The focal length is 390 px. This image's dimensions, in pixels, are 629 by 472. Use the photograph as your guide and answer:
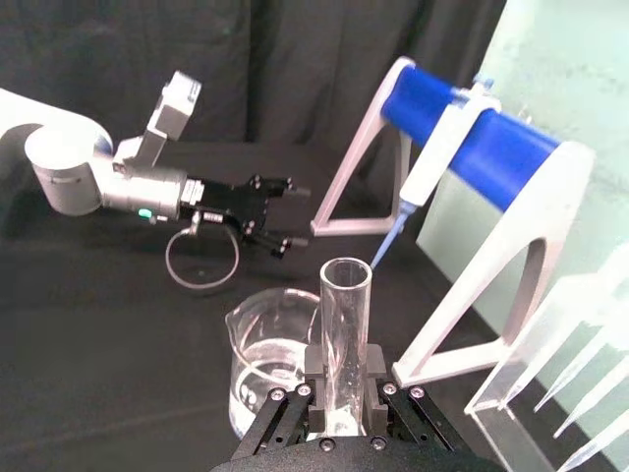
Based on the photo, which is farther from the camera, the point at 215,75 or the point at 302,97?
the point at 302,97

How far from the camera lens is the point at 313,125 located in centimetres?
88.3

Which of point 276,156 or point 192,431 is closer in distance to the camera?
point 192,431

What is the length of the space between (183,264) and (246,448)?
0.429 metres

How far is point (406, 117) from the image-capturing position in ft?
1.562

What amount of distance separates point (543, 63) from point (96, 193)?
784 millimetres

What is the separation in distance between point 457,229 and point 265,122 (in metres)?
0.544

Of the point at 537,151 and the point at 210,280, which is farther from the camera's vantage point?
the point at 210,280

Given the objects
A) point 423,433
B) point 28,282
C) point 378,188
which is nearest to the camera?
point 423,433

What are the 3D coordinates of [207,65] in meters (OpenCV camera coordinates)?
(-0.203, -0.330, 0.740)

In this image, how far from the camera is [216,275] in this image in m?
0.504

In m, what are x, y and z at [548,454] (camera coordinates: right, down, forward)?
(0.233, 0.216, 0.380)

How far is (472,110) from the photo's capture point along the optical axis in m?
0.365

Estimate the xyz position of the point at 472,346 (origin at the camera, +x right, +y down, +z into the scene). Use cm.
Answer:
(20.2, 13.9, 49.0)

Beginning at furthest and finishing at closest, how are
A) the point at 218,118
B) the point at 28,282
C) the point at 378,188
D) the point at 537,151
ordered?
the point at 378,188 → the point at 218,118 → the point at 28,282 → the point at 537,151

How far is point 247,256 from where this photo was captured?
0.547 m

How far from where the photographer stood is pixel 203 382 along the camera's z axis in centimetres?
38.2

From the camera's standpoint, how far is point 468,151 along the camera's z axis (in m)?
0.383

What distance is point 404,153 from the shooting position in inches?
22.95

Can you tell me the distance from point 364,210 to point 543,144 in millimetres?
410

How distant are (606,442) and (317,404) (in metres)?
0.295

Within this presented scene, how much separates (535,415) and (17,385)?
0.516 metres

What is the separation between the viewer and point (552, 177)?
298 mm
